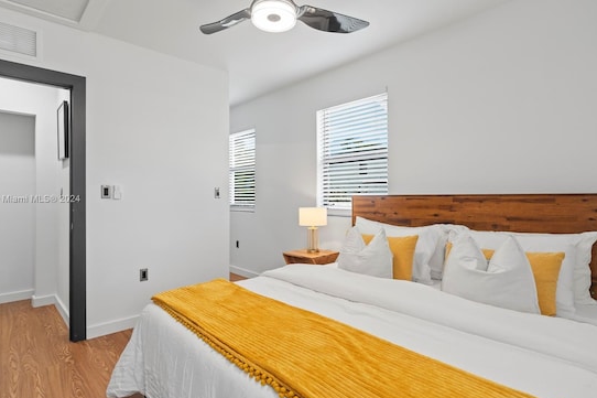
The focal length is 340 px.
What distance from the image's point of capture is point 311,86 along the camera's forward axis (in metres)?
4.04

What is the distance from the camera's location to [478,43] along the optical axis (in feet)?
8.84

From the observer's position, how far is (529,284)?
1734 millimetres

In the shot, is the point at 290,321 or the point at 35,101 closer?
the point at 290,321

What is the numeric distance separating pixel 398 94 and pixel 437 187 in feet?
3.14

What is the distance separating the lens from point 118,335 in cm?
298

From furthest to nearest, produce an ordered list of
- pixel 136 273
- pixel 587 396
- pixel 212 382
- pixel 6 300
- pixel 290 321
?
pixel 6 300 → pixel 136 273 → pixel 290 321 → pixel 212 382 → pixel 587 396

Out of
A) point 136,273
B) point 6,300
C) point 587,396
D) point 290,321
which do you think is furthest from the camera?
point 6,300

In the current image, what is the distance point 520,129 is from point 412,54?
1.15m

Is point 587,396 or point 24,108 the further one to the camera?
point 24,108

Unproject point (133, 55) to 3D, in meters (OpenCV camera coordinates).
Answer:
(-1.53, -1.33, 3.16)

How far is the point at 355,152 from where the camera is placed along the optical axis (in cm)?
360

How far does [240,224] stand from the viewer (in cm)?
517

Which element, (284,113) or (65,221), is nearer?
(65,221)

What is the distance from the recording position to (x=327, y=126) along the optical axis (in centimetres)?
390

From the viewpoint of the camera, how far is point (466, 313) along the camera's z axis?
5.37 ft

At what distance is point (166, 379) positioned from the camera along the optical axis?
1596mm

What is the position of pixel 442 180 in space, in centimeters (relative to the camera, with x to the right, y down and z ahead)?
(121, -16, 291)

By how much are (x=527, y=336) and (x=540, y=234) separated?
104cm

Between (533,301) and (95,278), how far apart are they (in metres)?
3.18

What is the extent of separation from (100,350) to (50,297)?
162 centimetres

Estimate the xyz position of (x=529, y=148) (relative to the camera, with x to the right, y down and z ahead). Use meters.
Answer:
(1.63, -0.36, 2.45)

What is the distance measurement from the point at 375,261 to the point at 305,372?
1.32 meters
